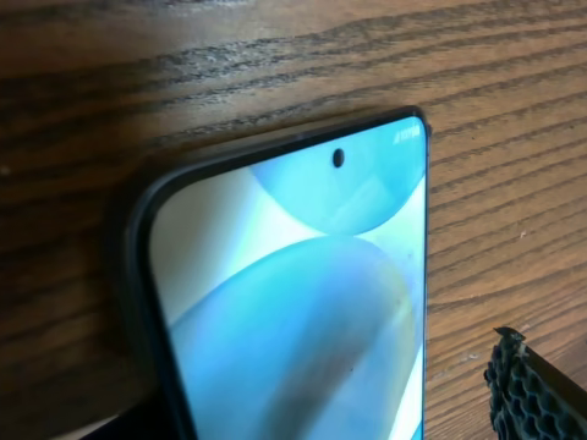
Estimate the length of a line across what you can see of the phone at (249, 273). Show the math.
Actual size ~ 7.5 cm
Opposite edges: (115, 273), (424, 273)
Size in the image = 424 - 115 = 309 px
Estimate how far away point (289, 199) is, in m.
0.080
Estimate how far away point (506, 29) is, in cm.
11.1
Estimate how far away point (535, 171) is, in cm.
13.5
